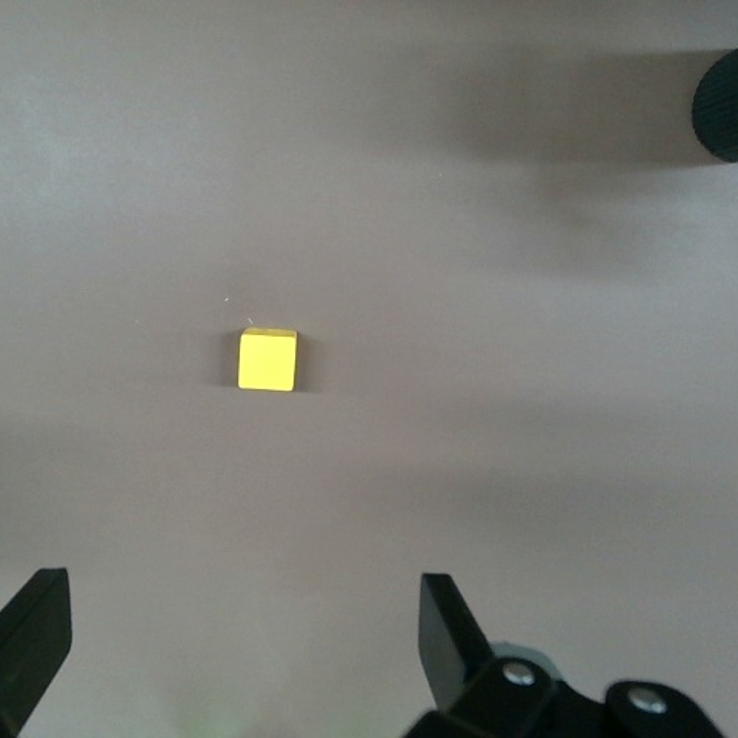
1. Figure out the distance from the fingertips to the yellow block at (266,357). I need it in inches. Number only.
14.8
